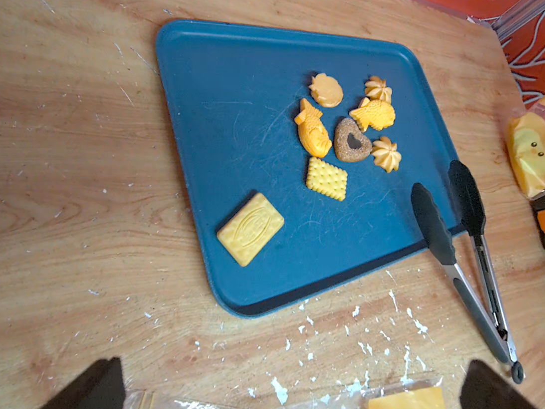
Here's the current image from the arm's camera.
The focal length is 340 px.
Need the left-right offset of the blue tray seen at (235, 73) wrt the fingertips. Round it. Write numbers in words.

two inches to the left

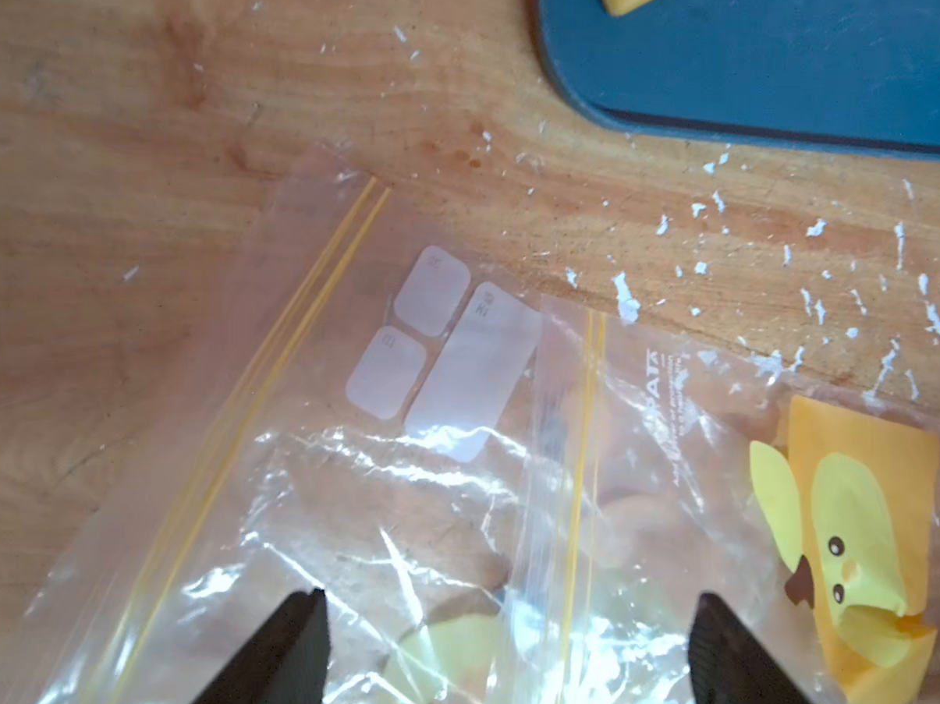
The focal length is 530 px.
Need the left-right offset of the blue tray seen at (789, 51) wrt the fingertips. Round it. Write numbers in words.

five inches to the right

